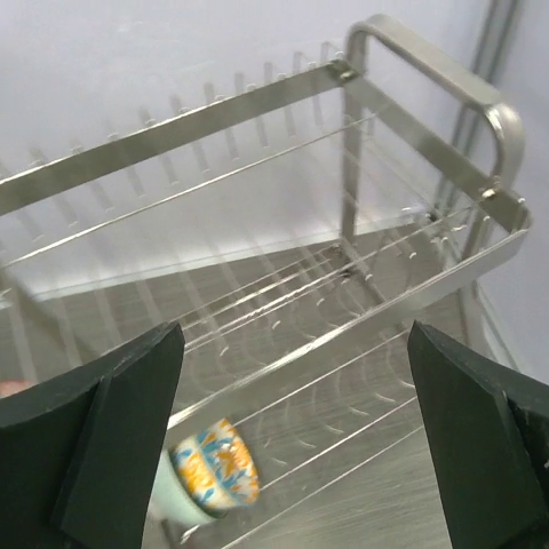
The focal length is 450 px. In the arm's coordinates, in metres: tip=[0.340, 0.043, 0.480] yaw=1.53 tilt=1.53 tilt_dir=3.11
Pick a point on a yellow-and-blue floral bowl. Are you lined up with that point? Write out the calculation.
Yellow-and-blue floral bowl: at (198, 456)
Where the gripper would land, going straight down: (321, 538)
Offset right in the image ≈ -0.118 m
Offset up in the image ≈ 0.053 m
Image right, in the arm's axes = (cos(yaw), sin(yaw)) = (cos(1.53), sin(1.53)) = (0.041, 0.999)
Image up, in the arm's axes = (-sin(yaw), cos(yaw)) = (-0.999, 0.041)
Move = offset right × image right + offset up × image up = -0.118 × (0.041, 0.999) + 0.053 × (-0.999, 0.041) = (-0.058, -0.116) m
Goal = tip + move = (0.340, 0.043) + (-0.058, -0.116) = (0.282, -0.073) m
Length of the move = √((-0.058)² + (-0.116)²) = 0.130 m
Lined up (within 0.02 m)? 0.130 ≥ 0.02, so no
